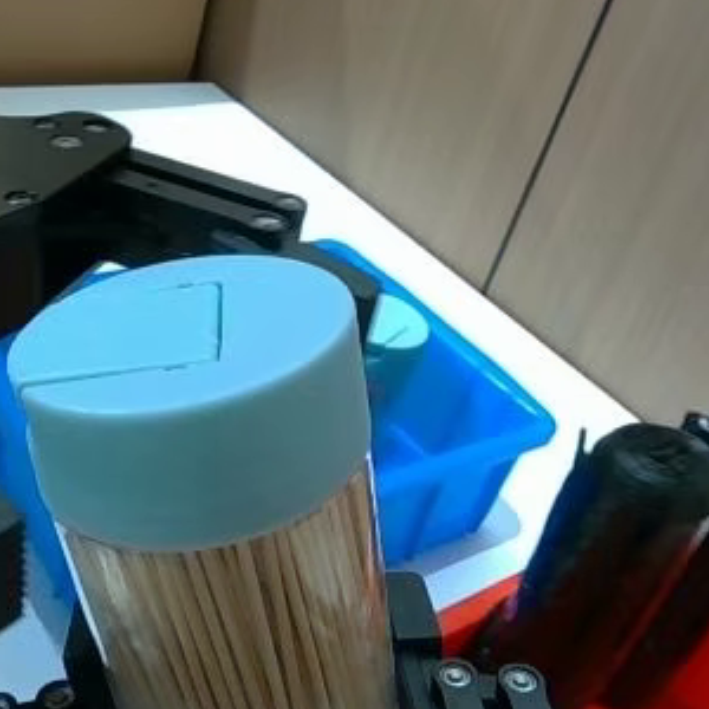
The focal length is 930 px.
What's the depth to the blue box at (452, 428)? Maybe 48.0 cm.
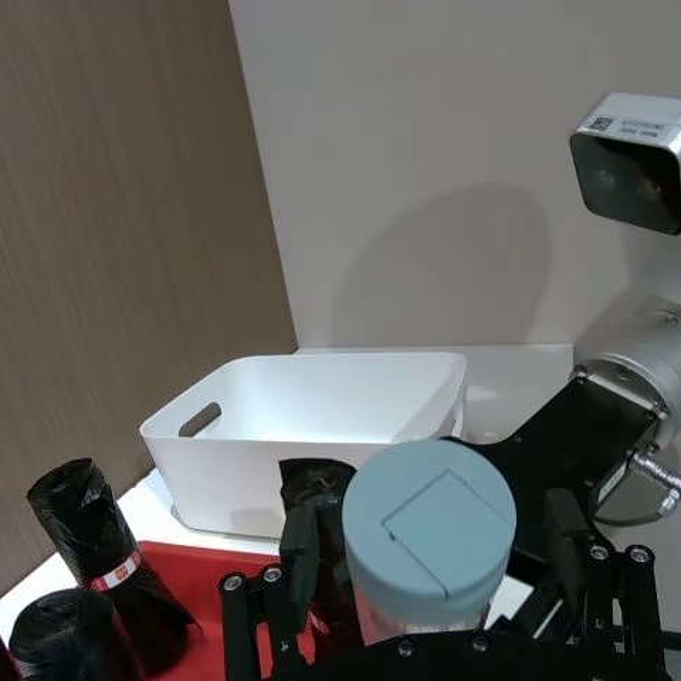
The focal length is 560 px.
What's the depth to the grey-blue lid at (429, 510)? Maybe 16.1 cm.
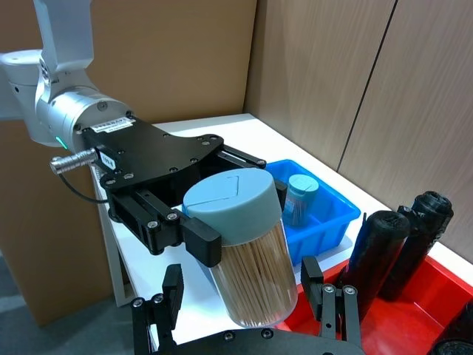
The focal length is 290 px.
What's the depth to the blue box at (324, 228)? Maybe 40.3 cm.
